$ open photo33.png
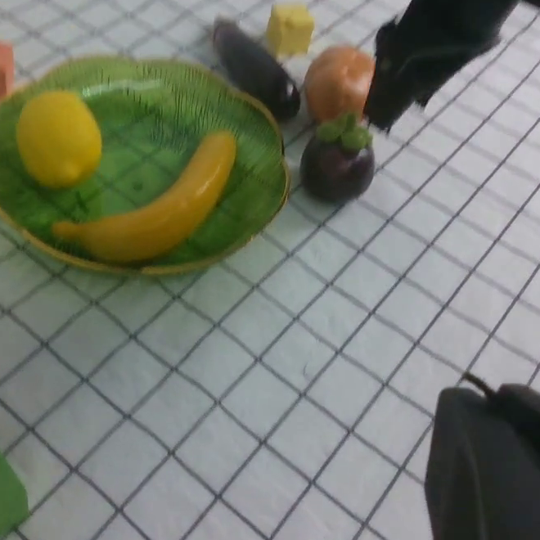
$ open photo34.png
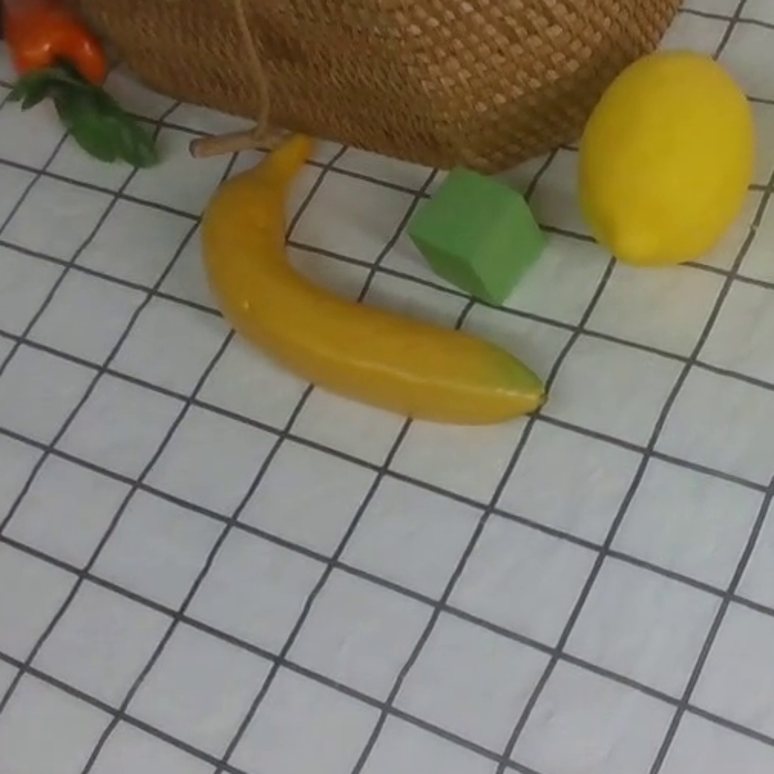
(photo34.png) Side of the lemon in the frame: right.
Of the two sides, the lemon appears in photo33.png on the left.
